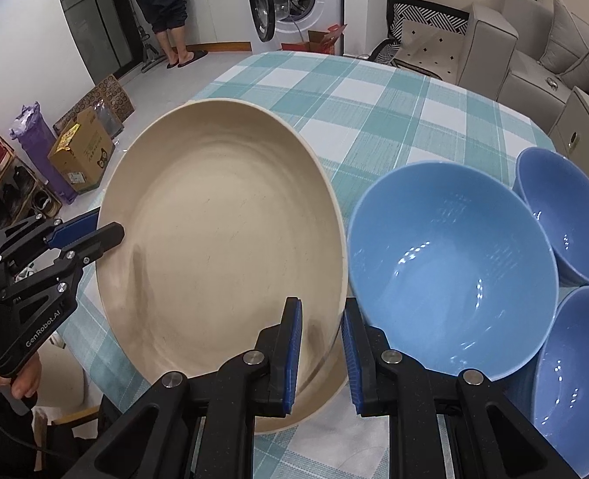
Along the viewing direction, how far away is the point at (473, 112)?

35.5 centimetres

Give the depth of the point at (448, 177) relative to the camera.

19.3 centimetres

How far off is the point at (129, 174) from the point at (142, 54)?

265.0 centimetres

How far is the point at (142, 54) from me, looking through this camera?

175.7 centimetres

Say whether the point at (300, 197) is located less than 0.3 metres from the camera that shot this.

yes

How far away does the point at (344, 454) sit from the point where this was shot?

16.5 centimetres

